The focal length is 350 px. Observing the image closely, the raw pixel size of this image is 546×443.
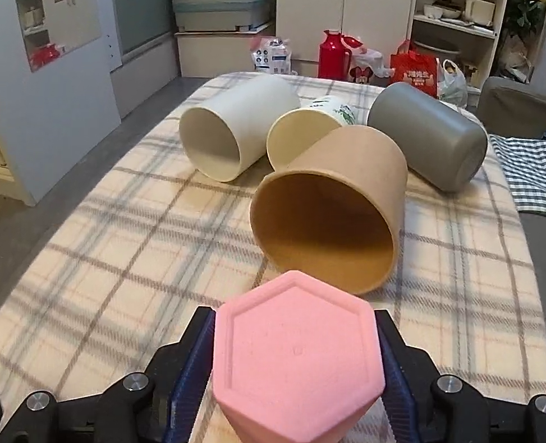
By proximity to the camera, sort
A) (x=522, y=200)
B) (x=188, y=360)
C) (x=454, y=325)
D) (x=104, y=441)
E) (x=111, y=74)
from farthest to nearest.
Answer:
(x=111, y=74), (x=522, y=200), (x=454, y=325), (x=188, y=360), (x=104, y=441)

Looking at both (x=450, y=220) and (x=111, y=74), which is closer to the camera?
(x=450, y=220)

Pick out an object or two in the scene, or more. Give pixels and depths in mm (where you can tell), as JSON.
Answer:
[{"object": "pink hexagonal cup", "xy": [296, 369], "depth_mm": 87}, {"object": "tan cup", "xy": [333, 210], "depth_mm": 260}, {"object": "printed paper cup", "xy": [310, 125], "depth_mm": 257}, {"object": "white cup", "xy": [232, 131]}, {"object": "grey cup", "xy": [434, 137], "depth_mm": 262}]

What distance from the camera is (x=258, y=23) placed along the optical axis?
1.65 metres

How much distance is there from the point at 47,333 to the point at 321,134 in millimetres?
246

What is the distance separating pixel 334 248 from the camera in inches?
9.37

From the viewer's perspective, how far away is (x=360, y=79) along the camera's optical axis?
59.40 inches

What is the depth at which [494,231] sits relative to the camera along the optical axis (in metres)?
0.25

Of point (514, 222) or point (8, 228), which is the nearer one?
point (514, 222)

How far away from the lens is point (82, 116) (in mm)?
1221

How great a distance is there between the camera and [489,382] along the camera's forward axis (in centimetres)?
16.1

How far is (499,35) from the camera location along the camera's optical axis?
4.392 ft

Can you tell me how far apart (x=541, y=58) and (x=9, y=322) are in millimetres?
2282

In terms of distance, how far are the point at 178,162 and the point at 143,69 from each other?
1.56 meters

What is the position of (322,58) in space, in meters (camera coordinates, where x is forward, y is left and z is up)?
(1.413, -0.212, 0.732)

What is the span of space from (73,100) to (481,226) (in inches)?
55.32

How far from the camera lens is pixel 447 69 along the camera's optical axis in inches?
58.28

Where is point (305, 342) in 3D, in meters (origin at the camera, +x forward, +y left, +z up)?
(0.092, -0.009, -0.034)
